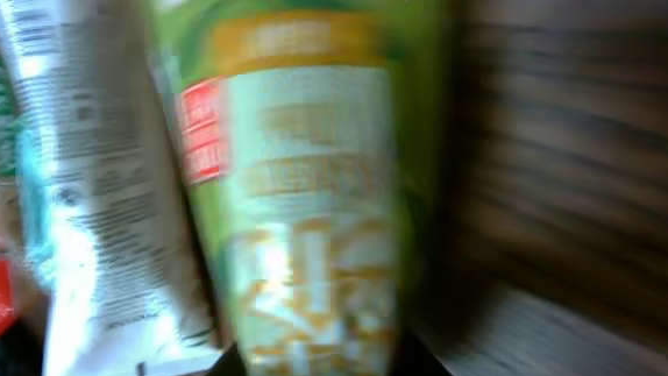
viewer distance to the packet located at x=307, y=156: 6 centimeters
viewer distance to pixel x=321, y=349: 6 centimeters
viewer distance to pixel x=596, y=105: 8 centimeters
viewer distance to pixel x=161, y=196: 15 centimeters
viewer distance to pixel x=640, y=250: 8 centimeters
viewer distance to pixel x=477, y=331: 11 centimeters
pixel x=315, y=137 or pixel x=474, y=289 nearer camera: Pixel x=315, y=137
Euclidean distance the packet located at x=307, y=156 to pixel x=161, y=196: 11 centimeters
